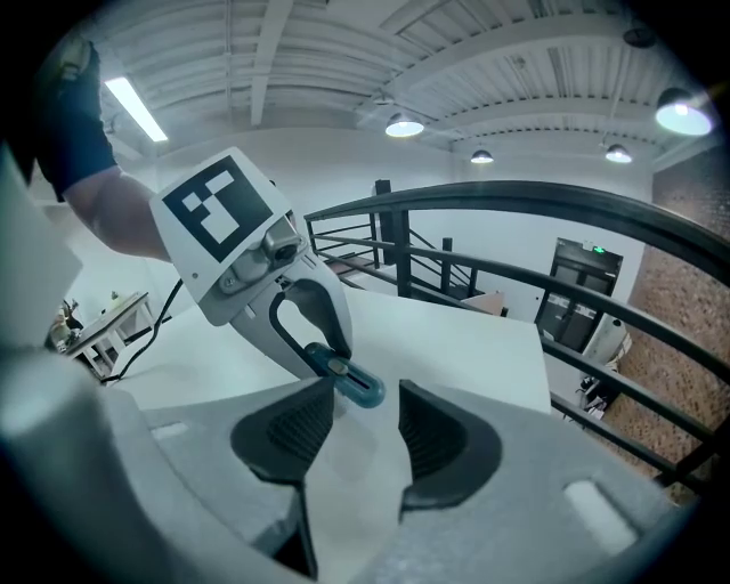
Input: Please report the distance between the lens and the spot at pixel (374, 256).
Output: Roughly 8.0ft.
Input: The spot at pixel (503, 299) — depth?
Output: Roughly 12.8ft.
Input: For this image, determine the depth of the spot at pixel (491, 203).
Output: Roughly 1.2ft.
